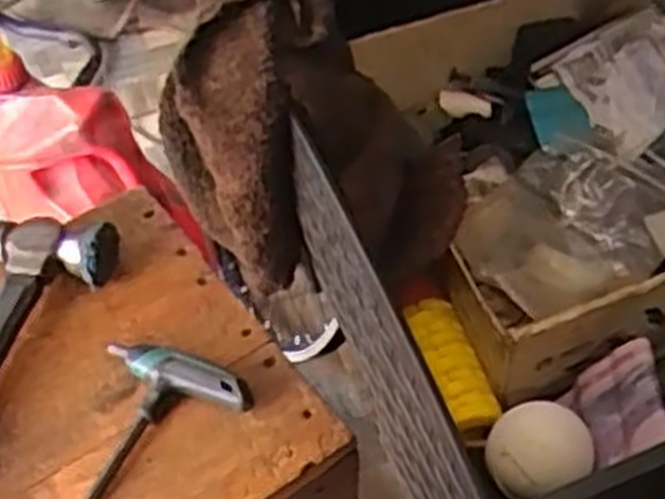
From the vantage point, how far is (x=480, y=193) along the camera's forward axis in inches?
19.94

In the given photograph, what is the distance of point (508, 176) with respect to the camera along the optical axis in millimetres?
517

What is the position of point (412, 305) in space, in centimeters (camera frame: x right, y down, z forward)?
(3.7, 2.6, 46.2)

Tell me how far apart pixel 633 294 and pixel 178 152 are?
20.7 cm

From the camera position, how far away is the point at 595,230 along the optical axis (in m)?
0.495

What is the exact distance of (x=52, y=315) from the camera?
0.783m

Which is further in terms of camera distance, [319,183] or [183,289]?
[183,289]

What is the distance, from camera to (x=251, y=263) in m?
0.462

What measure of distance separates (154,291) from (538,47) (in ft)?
1.216

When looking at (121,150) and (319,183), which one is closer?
(319,183)

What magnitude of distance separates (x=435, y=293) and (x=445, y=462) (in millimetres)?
136

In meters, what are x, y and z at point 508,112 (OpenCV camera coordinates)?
(0.097, -0.075, 0.555)

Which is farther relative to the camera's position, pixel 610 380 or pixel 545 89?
pixel 545 89

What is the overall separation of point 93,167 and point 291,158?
0.745m

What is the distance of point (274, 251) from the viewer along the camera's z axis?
0.457 metres

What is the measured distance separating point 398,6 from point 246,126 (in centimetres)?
14.8

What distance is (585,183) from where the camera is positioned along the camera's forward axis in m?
0.507

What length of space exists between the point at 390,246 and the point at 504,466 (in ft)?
0.339

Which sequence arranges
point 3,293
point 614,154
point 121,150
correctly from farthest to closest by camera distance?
point 121,150
point 3,293
point 614,154

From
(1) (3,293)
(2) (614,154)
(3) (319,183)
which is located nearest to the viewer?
(3) (319,183)

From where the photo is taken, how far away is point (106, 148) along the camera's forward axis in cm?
111.2

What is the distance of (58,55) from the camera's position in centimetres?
164.2

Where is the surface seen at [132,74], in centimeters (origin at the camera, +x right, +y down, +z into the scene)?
(-31.3, -27.2, 162.4)
